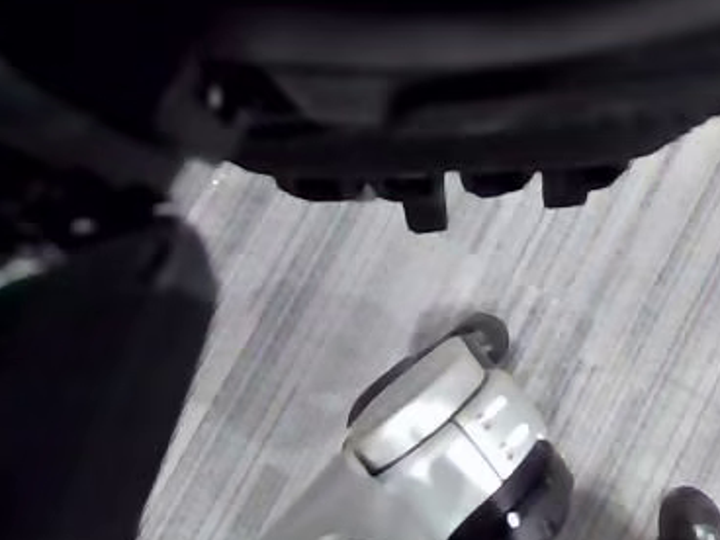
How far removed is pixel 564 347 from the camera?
60.8 cm

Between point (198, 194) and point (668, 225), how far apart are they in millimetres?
517

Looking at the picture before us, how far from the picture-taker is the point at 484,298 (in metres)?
0.626

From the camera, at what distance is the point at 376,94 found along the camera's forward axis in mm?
62

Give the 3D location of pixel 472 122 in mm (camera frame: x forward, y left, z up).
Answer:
(69, -13, 17)

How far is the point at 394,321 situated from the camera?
25.05 inches

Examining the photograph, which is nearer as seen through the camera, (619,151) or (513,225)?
(619,151)

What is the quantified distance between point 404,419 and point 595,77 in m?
0.218

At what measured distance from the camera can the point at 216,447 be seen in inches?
25.27

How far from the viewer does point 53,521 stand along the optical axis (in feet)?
0.184

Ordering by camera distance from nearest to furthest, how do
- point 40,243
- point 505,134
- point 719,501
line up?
1. point 40,243
2. point 505,134
3. point 719,501

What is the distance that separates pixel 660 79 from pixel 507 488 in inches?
8.68

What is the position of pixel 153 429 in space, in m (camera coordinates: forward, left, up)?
(0.067, 0.023, -0.018)

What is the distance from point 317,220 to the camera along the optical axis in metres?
0.667

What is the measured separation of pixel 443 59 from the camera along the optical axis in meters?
0.057

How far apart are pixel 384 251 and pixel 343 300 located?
0.230 feet

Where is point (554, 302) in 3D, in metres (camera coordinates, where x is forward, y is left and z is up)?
(0.616, -0.207, -0.035)

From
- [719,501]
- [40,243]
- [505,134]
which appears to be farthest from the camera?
[719,501]

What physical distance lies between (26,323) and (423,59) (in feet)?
0.135

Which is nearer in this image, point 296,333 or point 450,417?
point 450,417

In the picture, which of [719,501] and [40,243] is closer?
[40,243]

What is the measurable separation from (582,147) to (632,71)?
0.020m

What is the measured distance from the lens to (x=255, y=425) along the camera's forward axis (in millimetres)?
639
